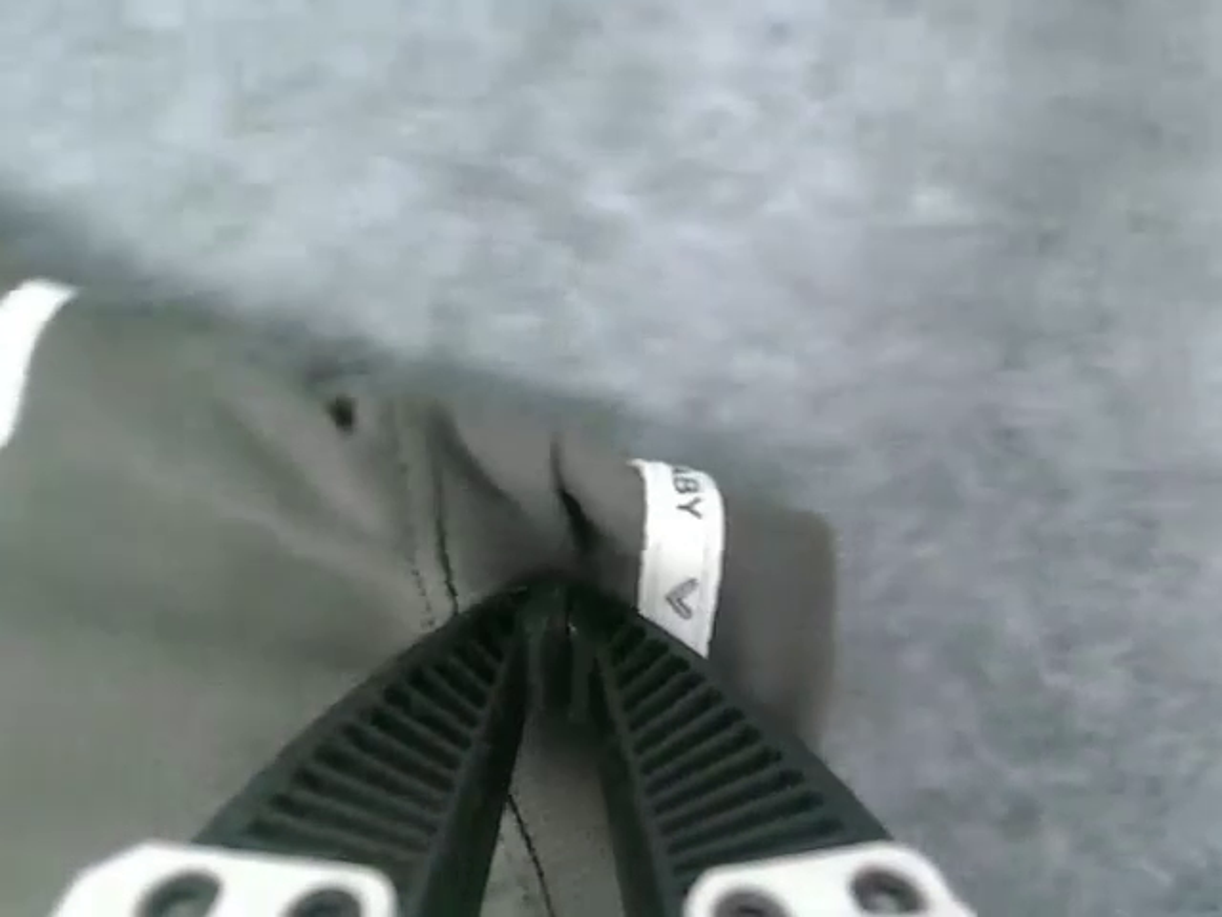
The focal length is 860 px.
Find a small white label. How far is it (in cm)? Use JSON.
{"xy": [676, 545], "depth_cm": 11.5}
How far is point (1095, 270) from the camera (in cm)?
12.7
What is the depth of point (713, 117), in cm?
11.7
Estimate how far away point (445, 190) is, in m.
0.115
